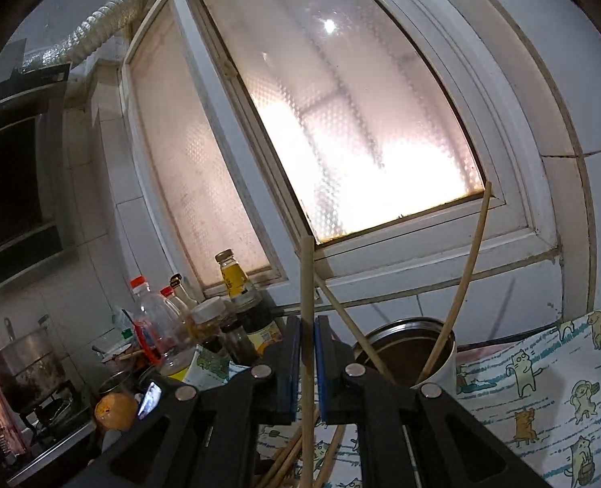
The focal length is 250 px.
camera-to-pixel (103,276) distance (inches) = 25.5
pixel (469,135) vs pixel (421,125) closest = pixel (469,135)
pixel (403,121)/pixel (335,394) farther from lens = pixel (403,121)
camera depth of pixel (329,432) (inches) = 8.5
